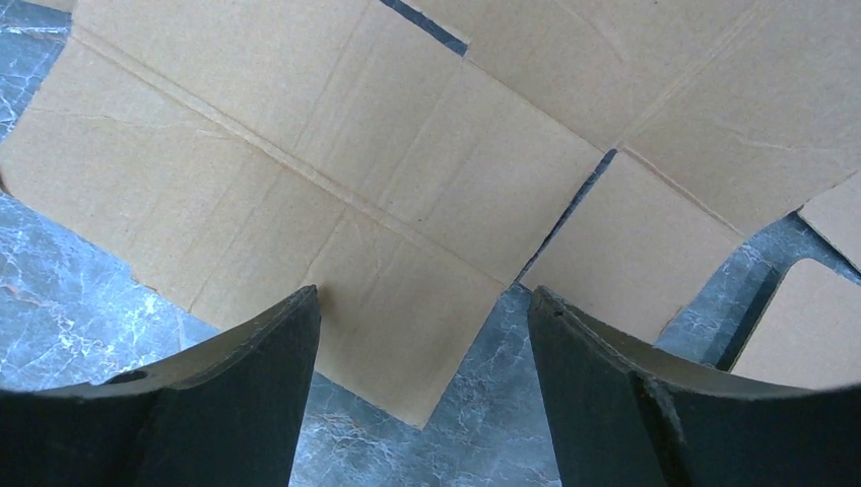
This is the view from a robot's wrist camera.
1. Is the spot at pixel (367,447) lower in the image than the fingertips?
Yes.
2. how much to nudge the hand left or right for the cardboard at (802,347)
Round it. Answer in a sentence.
Relative to the jaws, the side-to-side position of the cardboard at (802,347) is 15 cm to the right.
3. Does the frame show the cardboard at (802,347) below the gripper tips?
Yes.
